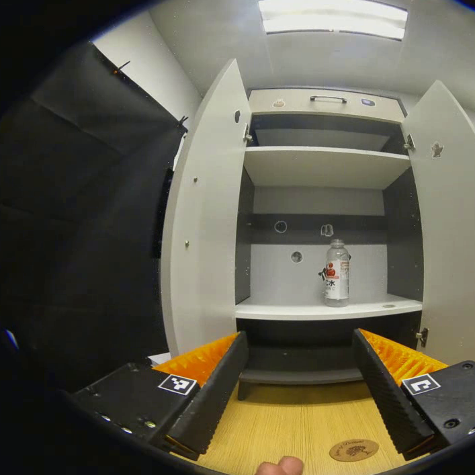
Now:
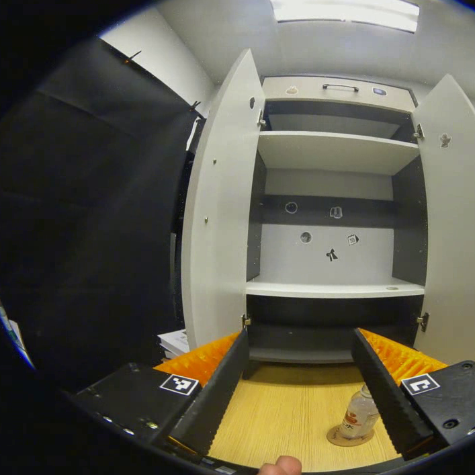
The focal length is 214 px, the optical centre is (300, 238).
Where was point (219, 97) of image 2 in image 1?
[201, 110]
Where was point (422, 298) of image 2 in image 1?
[420, 314]
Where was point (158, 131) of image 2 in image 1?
[146, 147]
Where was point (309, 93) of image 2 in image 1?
[296, 106]
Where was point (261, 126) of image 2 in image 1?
[247, 142]
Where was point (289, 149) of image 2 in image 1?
[276, 165]
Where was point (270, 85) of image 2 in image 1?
[256, 98]
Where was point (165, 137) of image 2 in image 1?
[152, 153]
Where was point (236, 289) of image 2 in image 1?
[224, 313]
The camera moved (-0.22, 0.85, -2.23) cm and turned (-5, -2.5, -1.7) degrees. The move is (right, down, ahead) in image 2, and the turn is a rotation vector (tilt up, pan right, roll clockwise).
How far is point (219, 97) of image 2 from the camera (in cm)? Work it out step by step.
Same point in image 1: (201, 110)
Lens distortion: too large to triangulate
Depth by eye: about 24.1 cm
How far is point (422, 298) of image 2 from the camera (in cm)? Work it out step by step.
Same point in image 1: (420, 314)
Lens distortion: too large to triangulate
Depth by eye: about 47.7 cm
